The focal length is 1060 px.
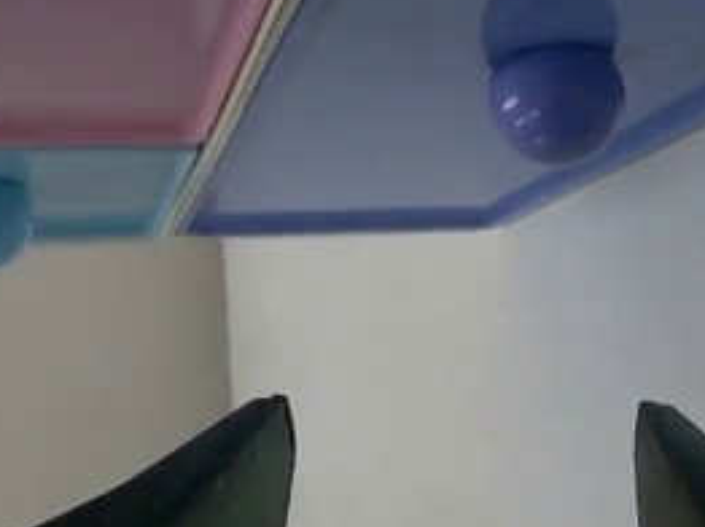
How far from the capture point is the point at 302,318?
49.3 centimetres

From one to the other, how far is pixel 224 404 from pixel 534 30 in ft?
2.087

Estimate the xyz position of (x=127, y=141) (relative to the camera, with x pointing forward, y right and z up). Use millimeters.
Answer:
(173, -35, 19)

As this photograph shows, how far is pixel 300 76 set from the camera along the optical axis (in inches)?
5.73

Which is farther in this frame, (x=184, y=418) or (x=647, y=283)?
(x=184, y=418)

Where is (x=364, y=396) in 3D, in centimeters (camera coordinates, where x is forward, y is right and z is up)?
(39.6, 0.5, -5.0)

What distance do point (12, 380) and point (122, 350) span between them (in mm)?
71

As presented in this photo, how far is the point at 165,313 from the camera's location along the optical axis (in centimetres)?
74.8

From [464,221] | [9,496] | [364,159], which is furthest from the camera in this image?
[9,496]

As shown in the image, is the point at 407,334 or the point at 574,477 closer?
the point at 574,477

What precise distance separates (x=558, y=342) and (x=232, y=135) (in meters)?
0.100

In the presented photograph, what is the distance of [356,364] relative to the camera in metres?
0.404

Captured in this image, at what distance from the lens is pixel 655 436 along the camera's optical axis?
12.5cm

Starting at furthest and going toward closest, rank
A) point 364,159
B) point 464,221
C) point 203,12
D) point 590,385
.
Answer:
point 464,221, point 590,385, point 364,159, point 203,12

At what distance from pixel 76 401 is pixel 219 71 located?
0.618 meters

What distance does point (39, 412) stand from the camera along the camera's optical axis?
2.373 ft

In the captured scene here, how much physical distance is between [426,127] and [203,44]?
0.169 feet

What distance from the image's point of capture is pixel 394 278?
0.359 meters

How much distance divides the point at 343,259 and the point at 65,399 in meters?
0.367

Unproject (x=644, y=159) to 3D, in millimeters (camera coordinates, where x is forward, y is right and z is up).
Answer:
(199, 56, 20)

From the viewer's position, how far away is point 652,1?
5.08 inches

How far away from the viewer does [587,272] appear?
0.222 m

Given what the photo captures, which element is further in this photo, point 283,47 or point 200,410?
point 200,410
